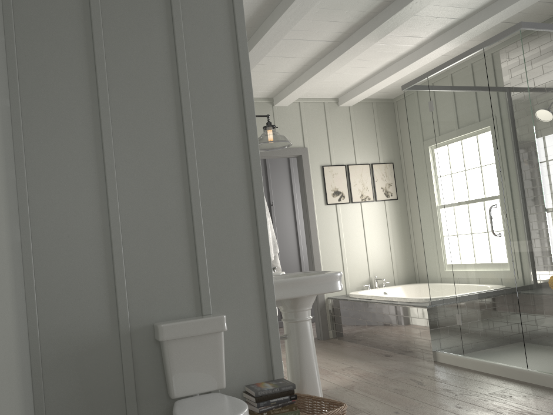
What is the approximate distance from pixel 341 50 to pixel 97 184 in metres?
2.89

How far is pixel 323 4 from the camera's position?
3.81 meters

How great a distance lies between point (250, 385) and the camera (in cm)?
251

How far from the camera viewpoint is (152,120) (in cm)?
253

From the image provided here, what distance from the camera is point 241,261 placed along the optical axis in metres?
2.63

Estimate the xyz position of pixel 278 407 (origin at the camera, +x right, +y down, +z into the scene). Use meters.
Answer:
(0.01, 0.95, 2.44)

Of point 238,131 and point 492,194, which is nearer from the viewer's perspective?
point 238,131

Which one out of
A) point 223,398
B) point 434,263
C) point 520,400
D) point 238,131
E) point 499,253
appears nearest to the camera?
point 223,398

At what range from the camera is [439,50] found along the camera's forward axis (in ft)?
15.7

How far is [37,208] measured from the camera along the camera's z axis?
7.47 ft

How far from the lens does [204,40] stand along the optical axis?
8.84 feet

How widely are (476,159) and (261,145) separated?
1.79 m

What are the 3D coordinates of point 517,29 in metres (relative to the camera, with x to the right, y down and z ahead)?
(1.56, -1.15, 3.50)

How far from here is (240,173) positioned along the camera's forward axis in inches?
106

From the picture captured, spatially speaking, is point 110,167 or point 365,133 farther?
point 365,133

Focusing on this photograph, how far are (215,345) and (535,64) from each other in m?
2.75

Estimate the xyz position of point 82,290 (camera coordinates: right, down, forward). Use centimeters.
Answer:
(-88, 38, 231)

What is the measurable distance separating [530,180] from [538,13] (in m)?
1.82

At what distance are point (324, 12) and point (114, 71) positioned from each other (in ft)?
6.58

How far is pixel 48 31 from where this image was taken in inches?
93.9

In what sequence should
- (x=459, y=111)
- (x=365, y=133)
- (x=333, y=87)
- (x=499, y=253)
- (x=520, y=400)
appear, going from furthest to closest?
(x=365, y=133) → (x=333, y=87) → (x=459, y=111) → (x=499, y=253) → (x=520, y=400)

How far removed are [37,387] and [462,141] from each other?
329cm

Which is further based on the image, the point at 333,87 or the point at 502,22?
the point at 333,87
